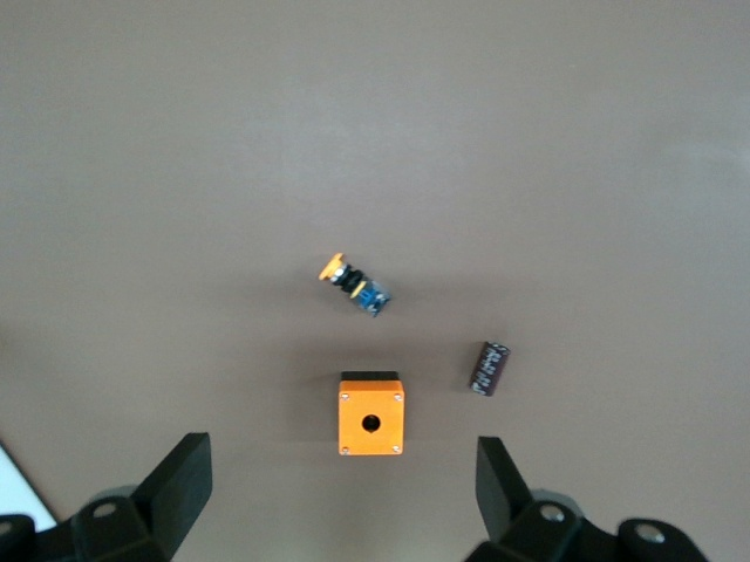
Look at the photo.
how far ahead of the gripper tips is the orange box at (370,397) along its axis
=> 33.3 centimeters
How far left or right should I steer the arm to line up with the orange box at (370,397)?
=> right: 0.6 centimeters
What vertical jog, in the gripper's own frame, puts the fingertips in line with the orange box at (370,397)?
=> down: 10.8 centimeters
